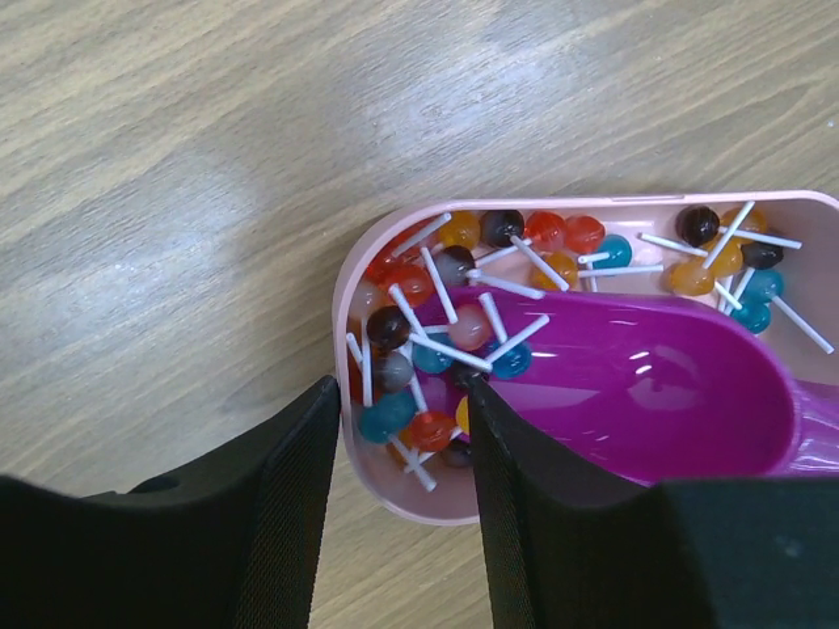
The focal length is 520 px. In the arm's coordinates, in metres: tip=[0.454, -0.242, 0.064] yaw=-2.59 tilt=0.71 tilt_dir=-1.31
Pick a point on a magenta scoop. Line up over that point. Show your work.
Magenta scoop: at (653, 387)
Spot straight below the gripper: (391, 370)
Gap right in the image ≈ 0.081 m
Gap up in the image ≈ -0.005 m
Image right, in the arm's axes = (cos(yaw), sin(yaw)) = (cos(-2.59), sin(-2.59)) = (-0.852, -0.524)
Image up, in the arm's axes = (-sin(yaw), cos(yaw)) = (0.524, -0.852)
Move = gap right * image right + gap up * image up = 0.081 * (-0.852, -0.524) + (-0.005) * (0.524, -0.852) = (-0.072, -0.038) m
Target = tip + move = (0.454, -0.242) + (-0.072, -0.038) = (0.382, -0.280) m
Length of the move = sqrt((-0.072)^2 + (-0.038)^2) = 0.081 m
Lined up before the move (within 0.02 m)? 0.081 >= 0.02, so no
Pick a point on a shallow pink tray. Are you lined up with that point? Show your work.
Shallow pink tray: at (805, 215)
Spot straight below the gripper: (391, 370)
Gap right in the image ≈ 0.156 m
Gap up in the image ≈ 0.048 m
Image right, in the arm's axes = (cos(yaw), sin(yaw)) = (cos(-2.59), sin(-2.59)) = (-0.852, -0.524)
Image up, in the arm's axes = (-sin(yaw), cos(yaw)) = (0.524, -0.852)
Move = gap right * image right + gap up * image up = 0.156 * (-0.852, -0.524) + 0.048 * (0.524, -0.852) = (-0.108, -0.123) m
Target = tip + move = (0.454, -0.242) + (-0.108, -0.123) = (0.346, -0.365) m
Length of the move = sqrt((-0.108)^2 + (-0.123)^2) = 0.164 m
Lined up (within 0.02 m)? 0.164 >= 0.02, so no
